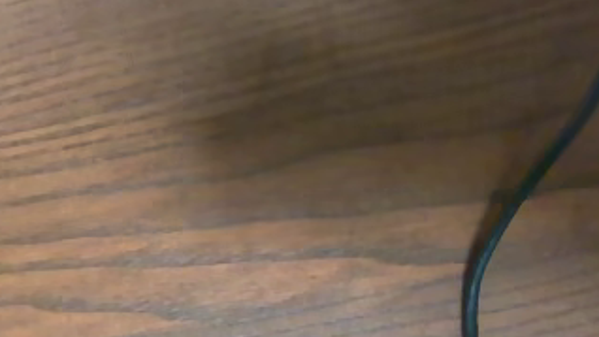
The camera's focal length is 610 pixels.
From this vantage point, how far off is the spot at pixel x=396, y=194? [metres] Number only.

0.232

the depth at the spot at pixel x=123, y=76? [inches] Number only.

9.8

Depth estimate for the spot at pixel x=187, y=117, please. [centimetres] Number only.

24.3

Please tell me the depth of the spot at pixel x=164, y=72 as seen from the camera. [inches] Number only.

9.7

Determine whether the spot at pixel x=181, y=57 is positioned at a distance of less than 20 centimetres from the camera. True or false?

false

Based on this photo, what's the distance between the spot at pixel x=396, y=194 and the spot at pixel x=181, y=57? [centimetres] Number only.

10.0

